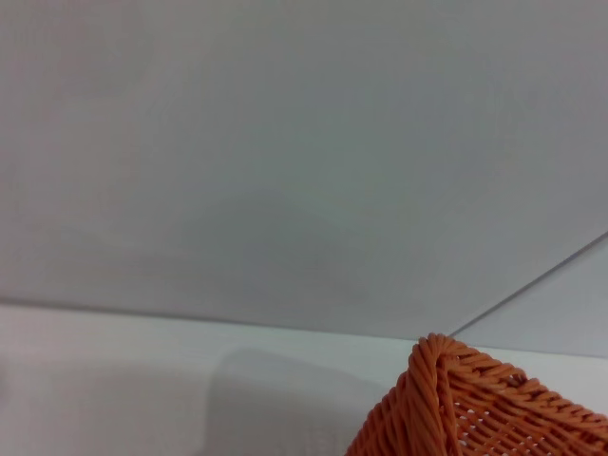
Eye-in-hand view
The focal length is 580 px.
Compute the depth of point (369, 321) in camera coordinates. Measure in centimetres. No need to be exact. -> 38cm
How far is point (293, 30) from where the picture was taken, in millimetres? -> 191mm
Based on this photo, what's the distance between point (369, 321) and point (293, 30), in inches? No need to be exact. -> 9in
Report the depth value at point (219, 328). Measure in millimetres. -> 340mm
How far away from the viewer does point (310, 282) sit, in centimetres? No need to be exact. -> 32cm
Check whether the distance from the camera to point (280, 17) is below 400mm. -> yes
